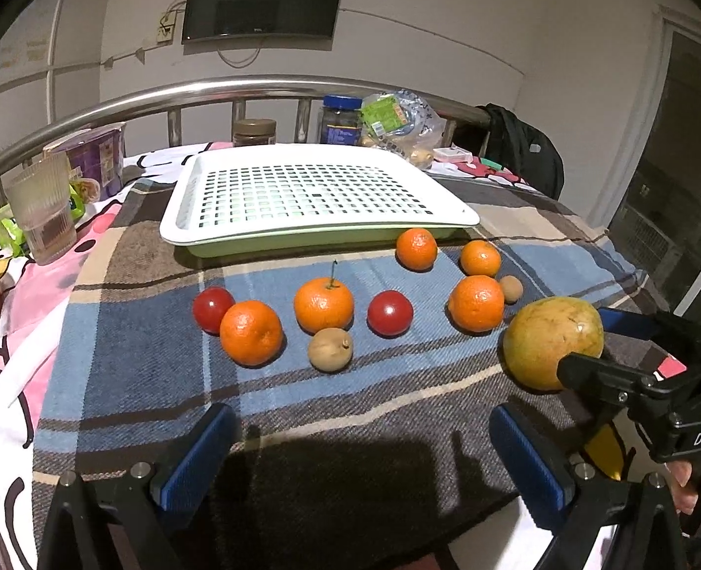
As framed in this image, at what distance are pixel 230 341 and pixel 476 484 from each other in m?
0.156

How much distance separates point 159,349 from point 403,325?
6.44 inches

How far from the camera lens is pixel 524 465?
2.71 inches

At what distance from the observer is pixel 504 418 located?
0.291ft

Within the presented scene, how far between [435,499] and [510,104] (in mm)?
2479

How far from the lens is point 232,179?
35.9 centimetres

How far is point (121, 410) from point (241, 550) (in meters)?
0.104

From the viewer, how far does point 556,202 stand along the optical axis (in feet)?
1.953

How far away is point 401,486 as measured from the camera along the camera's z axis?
12.5 cm

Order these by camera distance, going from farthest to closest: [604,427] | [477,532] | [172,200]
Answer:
[172,200]
[604,427]
[477,532]

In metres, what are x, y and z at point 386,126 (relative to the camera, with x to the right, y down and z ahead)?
(0.061, -0.285, 0.490)

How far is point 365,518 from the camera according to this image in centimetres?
11.1

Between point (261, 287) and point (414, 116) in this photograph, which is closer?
point (261, 287)

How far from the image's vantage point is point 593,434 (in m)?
0.153

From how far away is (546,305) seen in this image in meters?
0.171

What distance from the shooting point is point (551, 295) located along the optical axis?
28.6cm

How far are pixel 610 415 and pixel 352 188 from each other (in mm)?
376

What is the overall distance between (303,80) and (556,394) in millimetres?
690

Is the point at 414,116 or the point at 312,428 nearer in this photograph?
the point at 312,428

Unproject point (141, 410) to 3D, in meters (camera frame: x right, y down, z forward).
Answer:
(-0.121, 0.067, 0.132)

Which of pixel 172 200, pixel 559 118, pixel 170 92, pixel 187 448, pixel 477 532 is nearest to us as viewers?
pixel 187 448

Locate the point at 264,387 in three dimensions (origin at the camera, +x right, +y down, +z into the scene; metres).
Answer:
(-0.050, 0.058, 0.161)

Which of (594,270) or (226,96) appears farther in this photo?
(226,96)
